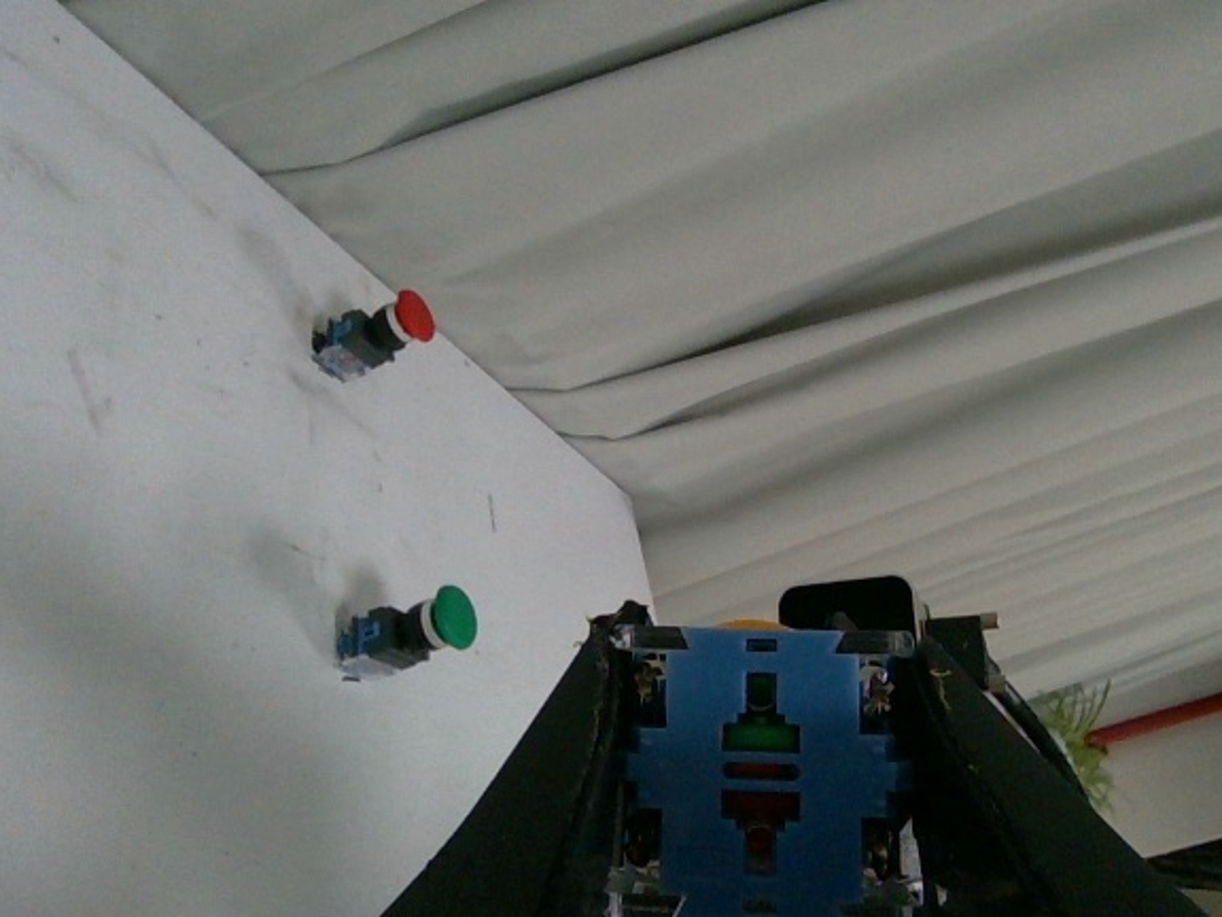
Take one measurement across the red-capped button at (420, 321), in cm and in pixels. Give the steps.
True size: about 3.4 cm
Edges: (397, 297), (434, 335)
Size in pixels = sqrt((434 - 397)^2 + (335 - 297)^2) = 53 px
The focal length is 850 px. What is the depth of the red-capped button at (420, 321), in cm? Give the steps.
Depth = focal length * true size / size in pixels = 850 * 3.4 / 53 = 54.5 cm
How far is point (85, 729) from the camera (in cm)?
32.6
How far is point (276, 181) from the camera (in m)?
0.57
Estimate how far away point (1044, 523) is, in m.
1.24
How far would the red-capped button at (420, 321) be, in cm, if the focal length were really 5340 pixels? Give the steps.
Depth = focal length * true size / size in pixels = 5340 * 3.4 / 53 = 342.6 cm
